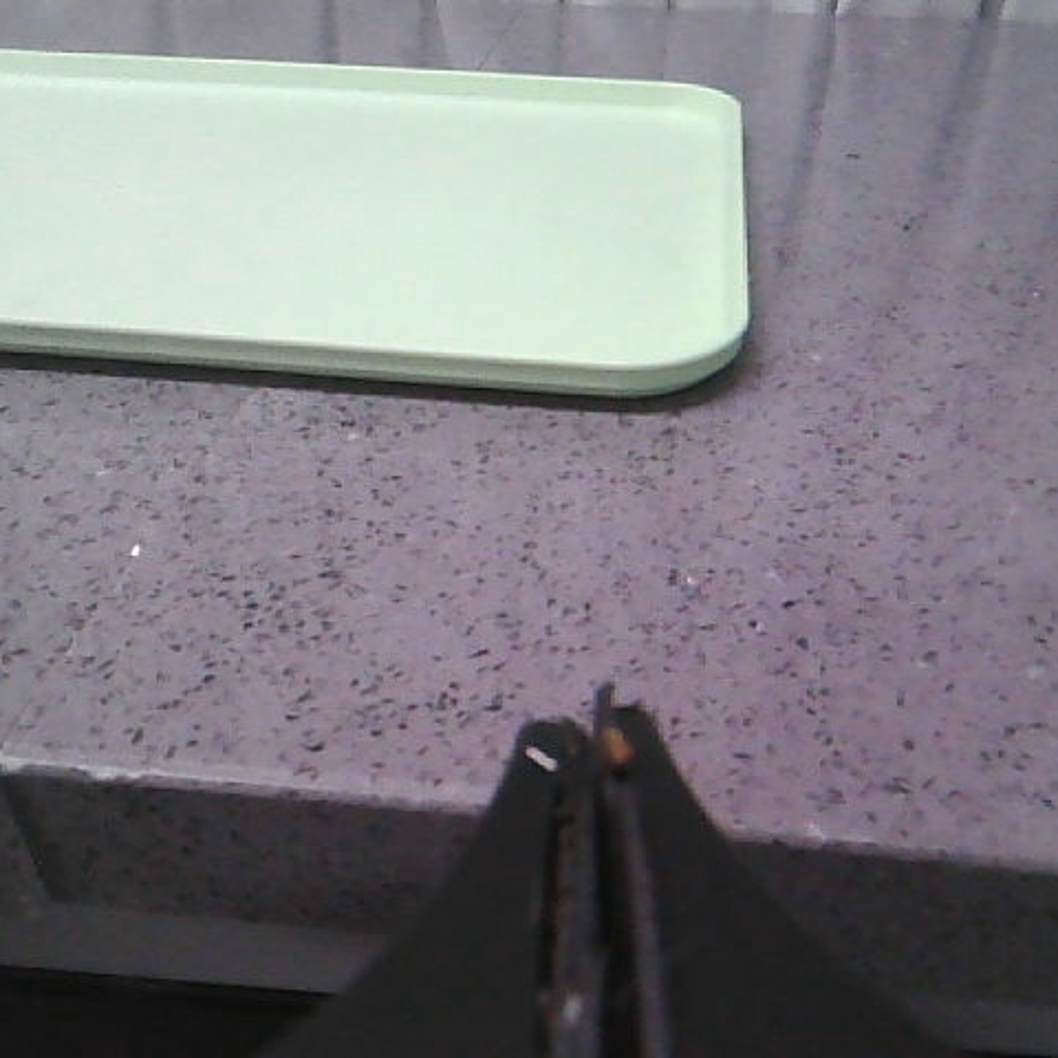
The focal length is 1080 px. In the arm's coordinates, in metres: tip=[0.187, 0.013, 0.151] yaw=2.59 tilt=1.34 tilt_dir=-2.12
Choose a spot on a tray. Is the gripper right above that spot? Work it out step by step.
Tray: at (311, 221)
Where the gripper would land: (602, 1043)
Offset right in the picture ≈ -0.091 m
Offset up in the picture ≈ 0.279 m
Picture right, in the arm's axes = (cos(yaw), sin(yaw)) = (cos(2.59), sin(2.59)) = (-0.852, 0.524)
Picture up, in the arm's axes = (-sin(yaw), cos(yaw)) = (-0.524, -0.852)
Move = offset right × picture right + offset up × picture up = -0.091 × (-0.852, 0.524) + 0.279 × (-0.524, -0.852) = (-0.069, -0.285) m
New position = tip + move = (0.187, 0.013) + (-0.069, -0.285) = (0.118, -0.272) m
Length of the move = √((-0.069)² + (-0.285)²) = 0.293 m
Lined up (within 0.02 m)? 0.293 ≥ 0.02, so no
